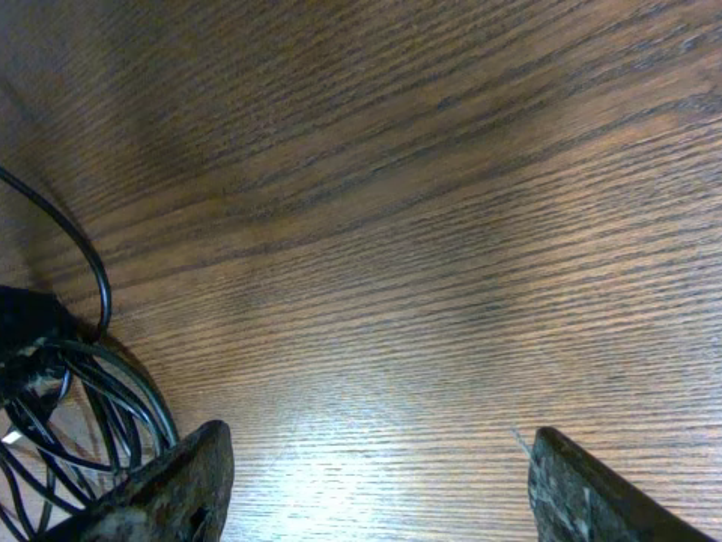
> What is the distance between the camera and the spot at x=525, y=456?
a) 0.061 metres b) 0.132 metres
b
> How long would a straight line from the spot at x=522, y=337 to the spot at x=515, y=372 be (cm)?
1.0 centimetres
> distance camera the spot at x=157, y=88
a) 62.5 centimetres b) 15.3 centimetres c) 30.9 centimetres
b
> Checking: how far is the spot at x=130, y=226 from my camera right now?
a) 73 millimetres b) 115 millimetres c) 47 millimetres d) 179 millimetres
d
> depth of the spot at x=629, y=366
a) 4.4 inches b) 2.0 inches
a
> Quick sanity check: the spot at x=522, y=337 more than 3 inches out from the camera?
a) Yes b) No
a
